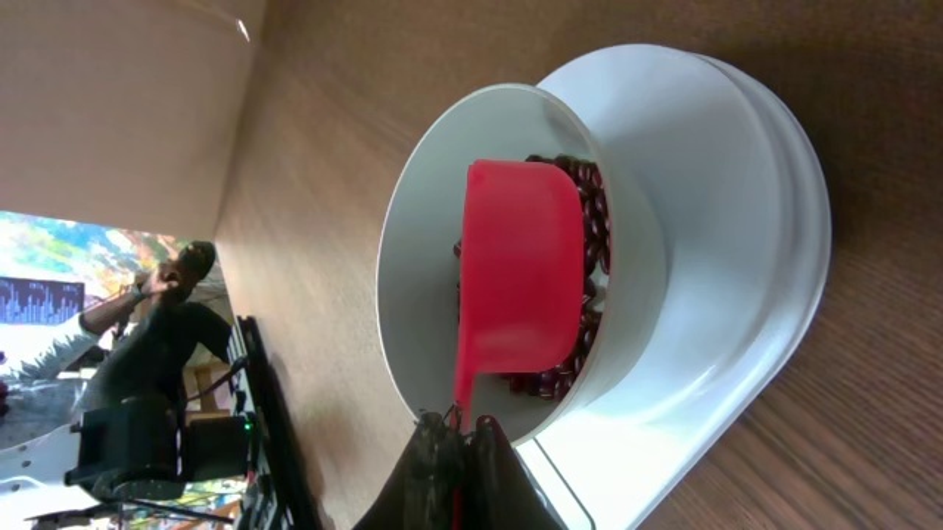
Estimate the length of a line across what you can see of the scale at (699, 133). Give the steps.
Real span ≈ 15.0 cm
Edges: (665, 494), (690, 53)
Span in pixels = √((690 − 665)² + (494 − 53)²) = 442 px
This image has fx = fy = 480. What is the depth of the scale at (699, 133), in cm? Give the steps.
Distance = focal length × real span / span in pixels = 480 × 15.0 / 442 = 16.3 cm
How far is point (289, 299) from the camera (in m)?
0.549
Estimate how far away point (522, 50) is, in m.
0.278
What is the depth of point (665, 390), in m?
0.152
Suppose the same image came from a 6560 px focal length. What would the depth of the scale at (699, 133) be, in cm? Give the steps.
Distance = focal length × real span / span in pixels = 6560 × 15.0 / 442 = 222.6 cm
